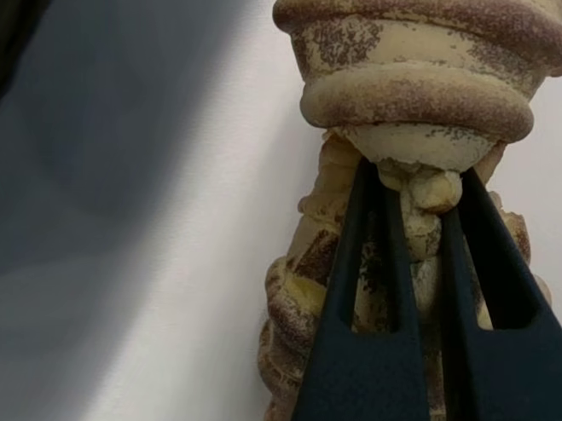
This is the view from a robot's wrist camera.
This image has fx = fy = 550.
Measured from the camera, the spot at column 49, row 179 is 0.167 metres away.
Straight-line distance, the spot at column 114, row 237 to the long bread at column 427, row 41: 0.111 metres.
Comparing how far the long bread at column 427, row 41 and the spot at column 292, row 127 are from the camera, the farther is the spot at column 292, row 127.
The distance between the camera and the spot at column 157, row 46 comes out to 0.175 metres.
The z-distance from the camera to the spot at column 114, row 237 is 0.166 metres.
Seen from the camera, the spot at column 101, row 132 lies at a depth of 0.170 metres.
